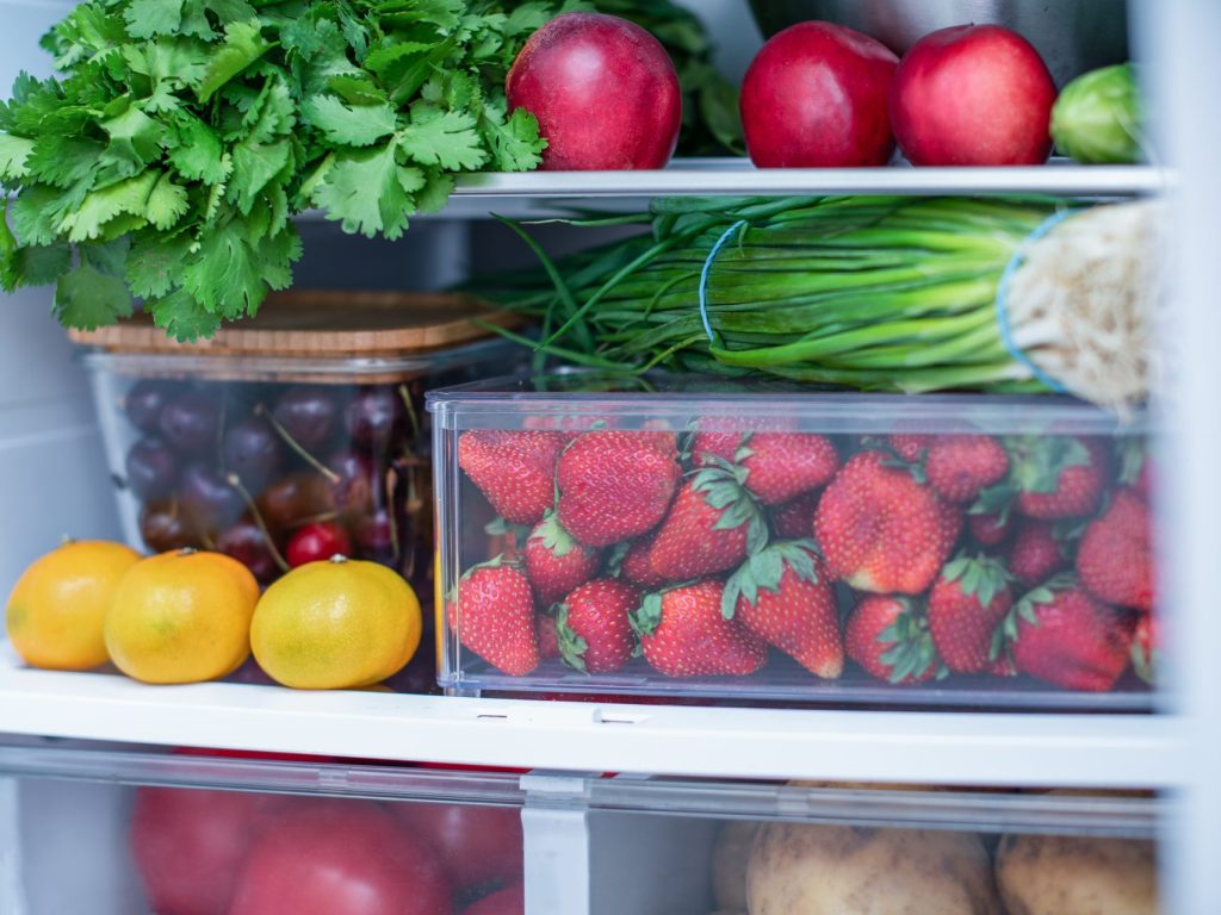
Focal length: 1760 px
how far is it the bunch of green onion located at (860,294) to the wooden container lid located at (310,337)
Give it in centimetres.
About 23.5 centimetres, straight-line.
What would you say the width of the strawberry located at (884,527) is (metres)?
That'd be about 0.049 metres.
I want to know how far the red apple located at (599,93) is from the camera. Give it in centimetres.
The depth is 65.6 centimetres.
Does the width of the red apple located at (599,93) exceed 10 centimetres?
Nope.
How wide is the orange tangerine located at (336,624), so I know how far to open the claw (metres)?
Best guess: 0.065 metres.
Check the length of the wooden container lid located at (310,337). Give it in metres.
I'd put the wooden container lid located at (310,337) at 0.188 metres.
